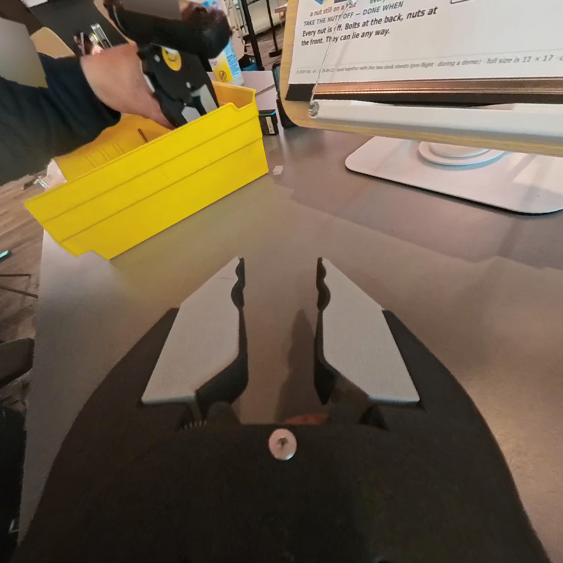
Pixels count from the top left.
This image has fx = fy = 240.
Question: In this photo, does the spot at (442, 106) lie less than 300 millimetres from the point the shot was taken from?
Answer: yes

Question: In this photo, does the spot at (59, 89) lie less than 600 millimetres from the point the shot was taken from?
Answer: yes

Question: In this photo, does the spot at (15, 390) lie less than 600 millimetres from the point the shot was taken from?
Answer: no

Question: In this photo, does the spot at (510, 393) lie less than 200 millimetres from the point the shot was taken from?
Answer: yes

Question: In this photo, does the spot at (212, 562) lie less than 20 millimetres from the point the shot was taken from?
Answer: no

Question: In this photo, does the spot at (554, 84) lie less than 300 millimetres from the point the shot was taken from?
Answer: yes

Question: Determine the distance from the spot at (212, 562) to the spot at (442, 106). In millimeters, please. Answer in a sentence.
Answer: Between the spot at (212, 562) and the spot at (442, 106), the distance is 249 millimetres.

